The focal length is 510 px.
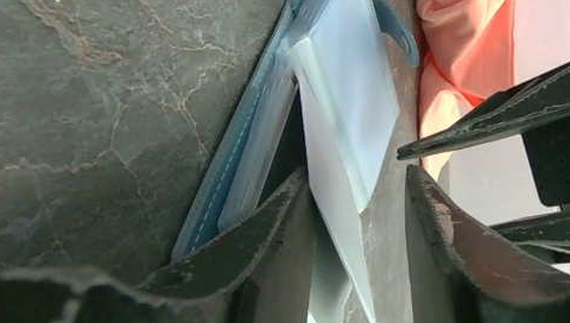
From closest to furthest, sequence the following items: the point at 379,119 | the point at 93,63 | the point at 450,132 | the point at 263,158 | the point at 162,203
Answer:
the point at 93,63 → the point at 162,203 → the point at 263,158 → the point at 450,132 → the point at 379,119

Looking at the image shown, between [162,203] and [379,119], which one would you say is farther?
[379,119]

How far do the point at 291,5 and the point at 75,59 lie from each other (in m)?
0.096

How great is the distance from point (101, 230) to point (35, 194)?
0.017m

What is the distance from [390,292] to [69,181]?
270mm

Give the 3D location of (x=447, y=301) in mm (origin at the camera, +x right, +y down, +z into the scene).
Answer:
(23, 20, 73)

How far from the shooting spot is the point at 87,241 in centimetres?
10.4

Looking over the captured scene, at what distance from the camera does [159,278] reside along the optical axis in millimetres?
81

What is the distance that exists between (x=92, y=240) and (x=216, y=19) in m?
0.067

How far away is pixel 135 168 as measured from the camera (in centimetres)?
11.4

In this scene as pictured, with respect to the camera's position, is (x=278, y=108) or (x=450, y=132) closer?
(x=278, y=108)

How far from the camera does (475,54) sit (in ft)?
1.309

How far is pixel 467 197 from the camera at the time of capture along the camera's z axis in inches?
26.15

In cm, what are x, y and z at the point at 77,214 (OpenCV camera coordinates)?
(-3.7, 0.9, 10.1)

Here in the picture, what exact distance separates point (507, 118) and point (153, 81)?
13.4 centimetres

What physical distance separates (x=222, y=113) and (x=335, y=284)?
0.087m

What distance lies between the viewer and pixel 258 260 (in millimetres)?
86

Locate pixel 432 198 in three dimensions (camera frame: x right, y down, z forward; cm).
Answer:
(3.3, 0.8, 11.3)

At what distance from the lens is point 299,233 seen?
118mm

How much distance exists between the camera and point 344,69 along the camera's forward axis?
0.656 ft

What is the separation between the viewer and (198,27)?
0.133m

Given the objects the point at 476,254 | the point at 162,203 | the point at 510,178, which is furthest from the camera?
the point at 510,178
